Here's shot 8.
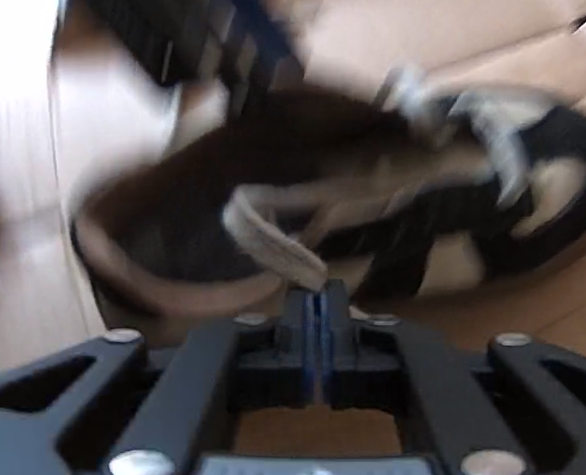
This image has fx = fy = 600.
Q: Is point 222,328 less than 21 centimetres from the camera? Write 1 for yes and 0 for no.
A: 1
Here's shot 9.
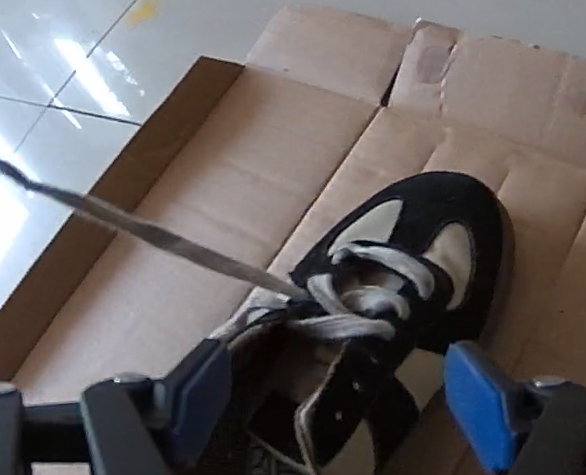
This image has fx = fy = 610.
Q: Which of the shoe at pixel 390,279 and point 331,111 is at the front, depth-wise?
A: shoe at pixel 390,279
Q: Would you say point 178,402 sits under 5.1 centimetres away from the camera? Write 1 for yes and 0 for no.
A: 0
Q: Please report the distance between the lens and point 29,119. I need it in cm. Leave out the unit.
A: 56.4
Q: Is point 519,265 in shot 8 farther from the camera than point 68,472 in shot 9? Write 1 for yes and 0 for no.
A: 0
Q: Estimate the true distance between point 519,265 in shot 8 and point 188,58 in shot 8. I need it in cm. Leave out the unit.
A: 15.1
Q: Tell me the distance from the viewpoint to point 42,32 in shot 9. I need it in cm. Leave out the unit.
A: 65.9
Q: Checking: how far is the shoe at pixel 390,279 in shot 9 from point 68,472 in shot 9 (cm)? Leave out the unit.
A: 23.4
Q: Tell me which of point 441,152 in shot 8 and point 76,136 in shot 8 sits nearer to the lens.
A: point 441,152 in shot 8
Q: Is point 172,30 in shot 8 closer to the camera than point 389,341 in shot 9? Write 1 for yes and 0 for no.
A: 1
